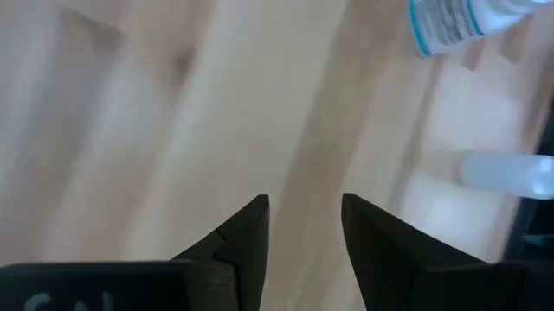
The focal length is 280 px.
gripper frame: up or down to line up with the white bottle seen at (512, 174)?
down

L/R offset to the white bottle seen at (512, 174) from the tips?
16.2 cm right

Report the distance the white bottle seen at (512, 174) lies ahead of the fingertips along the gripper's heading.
about 9.4 cm

